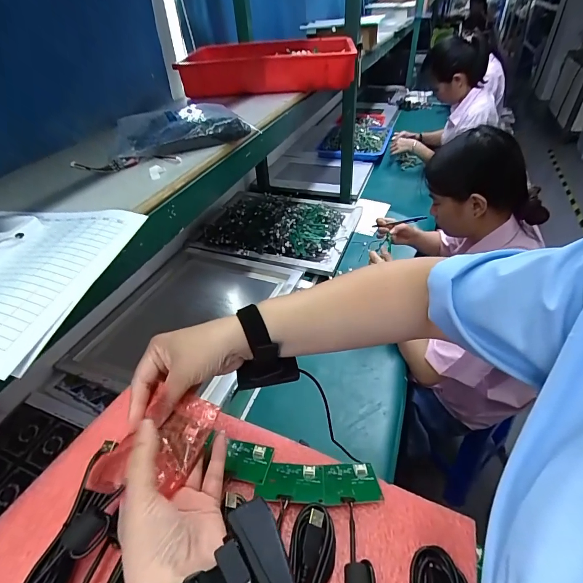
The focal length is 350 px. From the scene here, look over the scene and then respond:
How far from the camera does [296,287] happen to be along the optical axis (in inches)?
39.00

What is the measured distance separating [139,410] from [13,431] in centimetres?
57.8

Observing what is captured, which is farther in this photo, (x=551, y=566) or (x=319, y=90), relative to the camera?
(x=319, y=90)

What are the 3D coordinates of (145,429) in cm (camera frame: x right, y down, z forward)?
(-11.5, 10.9, 27.8)

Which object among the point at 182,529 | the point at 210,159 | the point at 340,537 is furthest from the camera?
the point at 210,159

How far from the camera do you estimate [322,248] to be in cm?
111.1

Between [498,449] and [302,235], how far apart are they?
3.443ft

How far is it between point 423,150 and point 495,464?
4.549 feet

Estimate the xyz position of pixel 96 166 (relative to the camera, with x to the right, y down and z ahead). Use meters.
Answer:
(-0.296, -0.190, 0.533)

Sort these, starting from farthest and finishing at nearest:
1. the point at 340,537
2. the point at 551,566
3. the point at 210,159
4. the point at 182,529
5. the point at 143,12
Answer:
the point at 143,12 → the point at 210,159 → the point at 340,537 → the point at 182,529 → the point at 551,566

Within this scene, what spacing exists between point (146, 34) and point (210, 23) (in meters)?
0.190

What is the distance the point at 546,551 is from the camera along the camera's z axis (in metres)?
0.183

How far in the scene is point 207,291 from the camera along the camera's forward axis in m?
1.047

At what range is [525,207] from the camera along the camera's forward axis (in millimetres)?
742

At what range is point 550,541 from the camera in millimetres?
183

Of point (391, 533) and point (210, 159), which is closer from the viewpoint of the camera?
point (391, 533)

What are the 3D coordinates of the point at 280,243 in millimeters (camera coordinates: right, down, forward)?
(-34, -149, 1097)

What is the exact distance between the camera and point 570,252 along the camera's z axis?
0.847ft

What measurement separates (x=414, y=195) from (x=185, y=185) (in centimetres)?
117.2

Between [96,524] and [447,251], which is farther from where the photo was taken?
[447,251]

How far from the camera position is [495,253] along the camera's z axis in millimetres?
334

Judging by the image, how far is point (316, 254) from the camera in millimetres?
1098

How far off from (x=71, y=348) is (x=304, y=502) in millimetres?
746
